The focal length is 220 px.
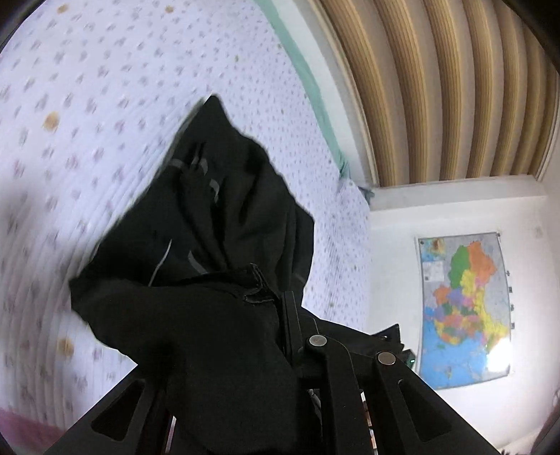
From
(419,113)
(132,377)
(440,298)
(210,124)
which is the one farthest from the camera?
(440,298)

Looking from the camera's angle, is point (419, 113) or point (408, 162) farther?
point (408, 162)

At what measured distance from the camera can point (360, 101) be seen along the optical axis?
0.773 meters

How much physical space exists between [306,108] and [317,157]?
212 mm

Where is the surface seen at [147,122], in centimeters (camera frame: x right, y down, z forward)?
(-17.7, -14.5, 23.5)

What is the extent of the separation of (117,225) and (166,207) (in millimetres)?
65

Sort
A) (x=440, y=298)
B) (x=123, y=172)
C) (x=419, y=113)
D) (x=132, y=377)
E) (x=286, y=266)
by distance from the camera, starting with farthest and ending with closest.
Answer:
(x=440, y=298)
(x=419, y=113)
(x=286, y=266)
(x=123, y=172)
(x=132, y=377)

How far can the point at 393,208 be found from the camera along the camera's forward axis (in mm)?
1087

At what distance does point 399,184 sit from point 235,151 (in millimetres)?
1075

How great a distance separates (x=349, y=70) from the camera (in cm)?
66.6

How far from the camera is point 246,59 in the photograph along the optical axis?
451 millimetres

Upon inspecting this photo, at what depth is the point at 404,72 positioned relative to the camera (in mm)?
587

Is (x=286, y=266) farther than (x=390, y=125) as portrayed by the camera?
No

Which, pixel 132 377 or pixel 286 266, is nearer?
pixel 132 377

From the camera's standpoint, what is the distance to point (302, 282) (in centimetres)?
46.9

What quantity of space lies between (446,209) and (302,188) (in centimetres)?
87.9

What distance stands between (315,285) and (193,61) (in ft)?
2.400

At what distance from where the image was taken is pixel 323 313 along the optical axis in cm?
80.9

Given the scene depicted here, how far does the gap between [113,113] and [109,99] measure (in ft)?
0.071

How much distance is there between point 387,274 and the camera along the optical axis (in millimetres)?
1106

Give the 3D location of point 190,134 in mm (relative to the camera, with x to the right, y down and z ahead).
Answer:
(-127, -134, 277)

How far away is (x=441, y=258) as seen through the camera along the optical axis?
3.275ft

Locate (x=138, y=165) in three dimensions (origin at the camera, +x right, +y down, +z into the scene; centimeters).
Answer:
(-17.7, -8.0, 22.9)
